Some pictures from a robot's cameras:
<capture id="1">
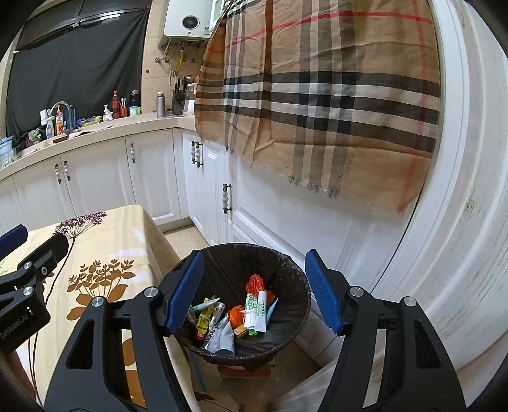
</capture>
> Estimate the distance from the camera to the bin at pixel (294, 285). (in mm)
~366 mm
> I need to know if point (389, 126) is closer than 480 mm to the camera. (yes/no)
yes
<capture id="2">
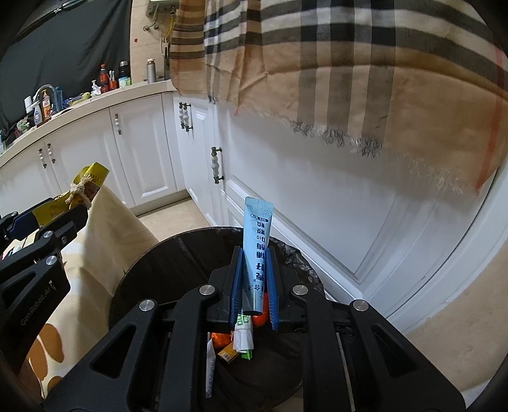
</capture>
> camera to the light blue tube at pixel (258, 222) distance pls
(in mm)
~134 mm
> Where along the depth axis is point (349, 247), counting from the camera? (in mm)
~270 mm
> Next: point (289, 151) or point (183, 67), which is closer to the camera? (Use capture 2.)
point (289, 151)
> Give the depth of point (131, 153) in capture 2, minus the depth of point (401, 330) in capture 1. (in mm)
851 mm
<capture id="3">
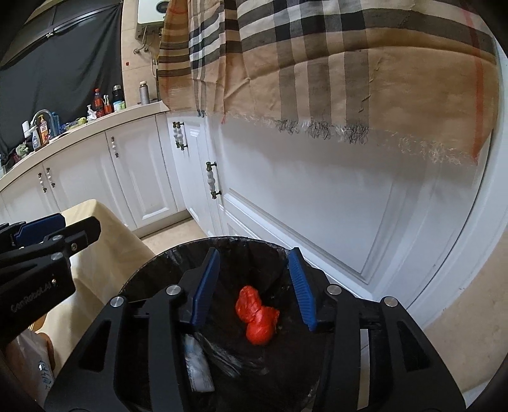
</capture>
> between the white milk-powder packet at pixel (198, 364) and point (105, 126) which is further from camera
point (105, 126)
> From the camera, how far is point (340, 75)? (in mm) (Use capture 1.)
~227 mm
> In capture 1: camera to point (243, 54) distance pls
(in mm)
~377 mm
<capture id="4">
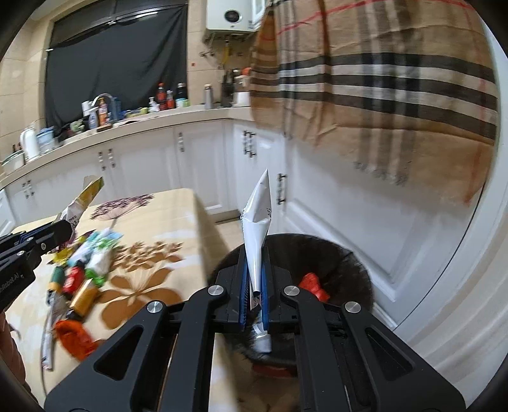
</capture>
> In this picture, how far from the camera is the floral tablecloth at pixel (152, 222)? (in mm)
~320 mm
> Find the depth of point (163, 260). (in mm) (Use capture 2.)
~274 mm
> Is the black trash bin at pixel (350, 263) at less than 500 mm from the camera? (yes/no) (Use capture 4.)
yes
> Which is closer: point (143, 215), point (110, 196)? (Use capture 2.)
point (110, 196)
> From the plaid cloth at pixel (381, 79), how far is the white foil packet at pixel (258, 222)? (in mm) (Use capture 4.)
~288 mm
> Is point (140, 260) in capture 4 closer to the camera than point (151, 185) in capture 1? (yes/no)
yes
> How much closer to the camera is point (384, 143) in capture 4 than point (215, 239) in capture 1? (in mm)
738 mm
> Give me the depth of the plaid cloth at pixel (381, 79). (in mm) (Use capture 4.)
~205 mm
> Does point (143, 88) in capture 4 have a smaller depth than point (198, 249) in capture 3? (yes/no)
no
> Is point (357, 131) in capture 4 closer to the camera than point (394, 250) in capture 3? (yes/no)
no
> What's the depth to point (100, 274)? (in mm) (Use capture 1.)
~223 mm
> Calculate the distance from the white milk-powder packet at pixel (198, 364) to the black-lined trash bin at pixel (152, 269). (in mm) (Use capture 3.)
~159 mm
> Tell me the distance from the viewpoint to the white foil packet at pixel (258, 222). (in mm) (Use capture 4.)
~124 mm
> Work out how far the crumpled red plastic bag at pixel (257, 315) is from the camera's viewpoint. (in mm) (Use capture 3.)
~256 mm
